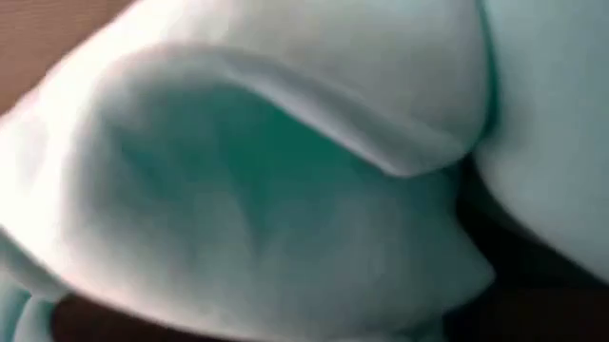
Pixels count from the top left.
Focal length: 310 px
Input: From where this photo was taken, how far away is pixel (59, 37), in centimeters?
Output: 17.0
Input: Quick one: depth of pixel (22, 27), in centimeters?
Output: 17.3
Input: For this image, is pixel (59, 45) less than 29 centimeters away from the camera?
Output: Yep
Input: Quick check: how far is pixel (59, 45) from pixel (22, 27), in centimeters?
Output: 2.5
